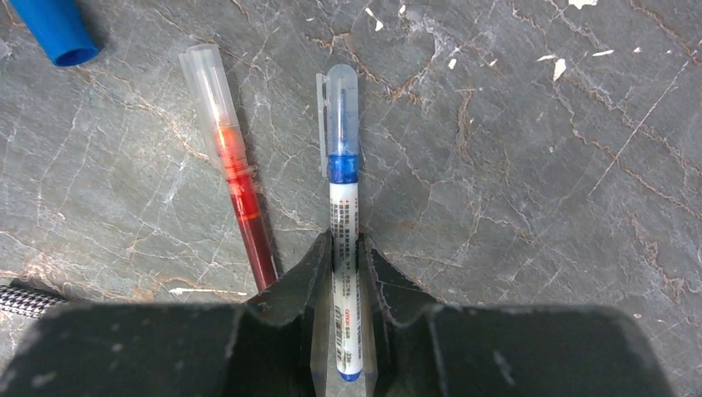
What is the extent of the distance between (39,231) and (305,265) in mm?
126

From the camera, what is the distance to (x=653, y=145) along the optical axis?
14.7cm

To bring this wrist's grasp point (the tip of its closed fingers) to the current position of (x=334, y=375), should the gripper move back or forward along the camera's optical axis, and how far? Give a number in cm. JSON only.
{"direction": "forward", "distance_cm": 2.1}

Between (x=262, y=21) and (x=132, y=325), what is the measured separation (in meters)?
0.125

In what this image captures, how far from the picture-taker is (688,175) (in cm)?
15.1

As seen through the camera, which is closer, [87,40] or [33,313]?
[87,40]

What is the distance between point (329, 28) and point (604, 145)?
0.397 ft

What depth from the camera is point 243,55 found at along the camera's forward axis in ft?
0.439

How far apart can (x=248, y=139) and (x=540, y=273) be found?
13.9 centimetres

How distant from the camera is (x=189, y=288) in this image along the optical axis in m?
0.158

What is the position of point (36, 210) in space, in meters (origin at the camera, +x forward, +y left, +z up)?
(0.147, 0.129, -0.004)

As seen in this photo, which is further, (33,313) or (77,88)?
(33,313)

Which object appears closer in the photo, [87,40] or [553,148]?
[87,40]

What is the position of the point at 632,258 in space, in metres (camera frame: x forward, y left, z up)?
(0.160, -0.127, -0.026)

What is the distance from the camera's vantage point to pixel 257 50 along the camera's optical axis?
0.134 m

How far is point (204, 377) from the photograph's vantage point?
0.031 m

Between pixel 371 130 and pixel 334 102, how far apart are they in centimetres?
2.0

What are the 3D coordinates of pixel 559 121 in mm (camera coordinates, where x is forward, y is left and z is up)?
(143, -85, 32)

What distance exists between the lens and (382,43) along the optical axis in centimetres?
13.4

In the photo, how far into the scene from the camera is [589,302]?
16.5 cm

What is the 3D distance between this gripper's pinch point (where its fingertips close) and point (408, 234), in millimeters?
27

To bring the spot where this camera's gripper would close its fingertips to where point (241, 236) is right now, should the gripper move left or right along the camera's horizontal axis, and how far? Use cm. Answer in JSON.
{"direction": "left", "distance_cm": 4.4}

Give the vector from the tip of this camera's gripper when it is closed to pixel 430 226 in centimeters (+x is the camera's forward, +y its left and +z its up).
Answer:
(0.3, -3.6, 0.5)

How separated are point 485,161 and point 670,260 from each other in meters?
0.100

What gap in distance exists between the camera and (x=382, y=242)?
0.154 metres
